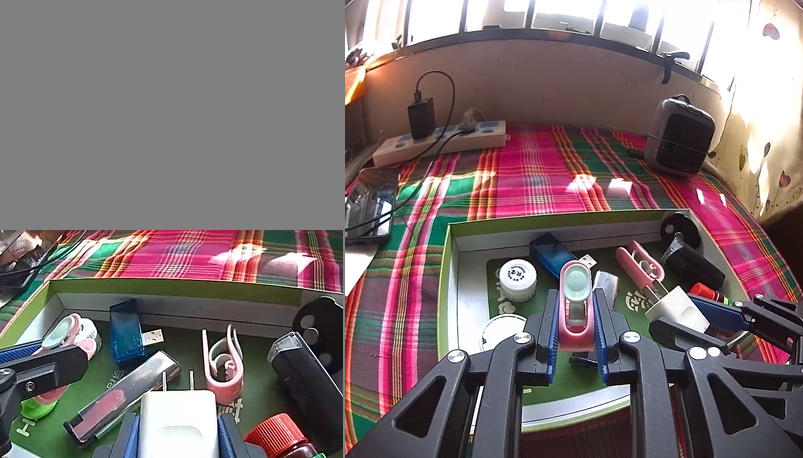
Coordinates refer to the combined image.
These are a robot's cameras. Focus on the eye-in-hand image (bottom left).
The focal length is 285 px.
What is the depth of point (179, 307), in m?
0.203
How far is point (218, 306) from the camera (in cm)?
19.2
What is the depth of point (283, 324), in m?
0.181
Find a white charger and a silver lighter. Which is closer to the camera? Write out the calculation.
White charger: pixel (178, 438), depth ≈ 10.8 cm
Silver lighter: pixel (127, 399), depth ≈ 16.1 cm
Comparison: 10.8 < 16.1
Closer: white charger
